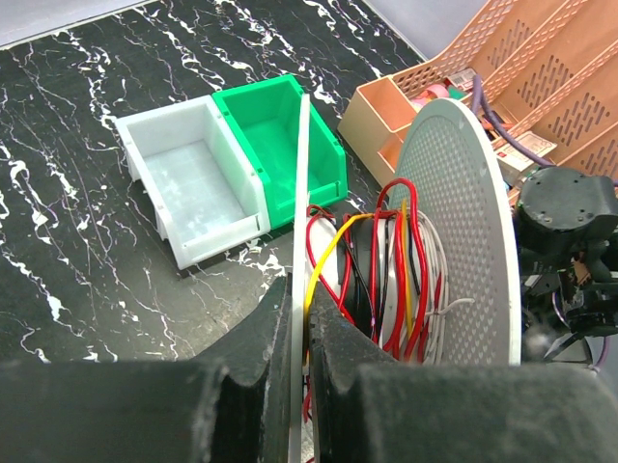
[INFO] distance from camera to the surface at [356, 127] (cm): 62
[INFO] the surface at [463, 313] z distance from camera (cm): 15
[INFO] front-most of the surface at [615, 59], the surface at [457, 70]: surface at [615, 59]
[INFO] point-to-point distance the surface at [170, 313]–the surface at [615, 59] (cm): 69
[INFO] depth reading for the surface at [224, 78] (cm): 64
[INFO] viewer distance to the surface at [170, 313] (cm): 48
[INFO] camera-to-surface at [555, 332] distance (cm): 55
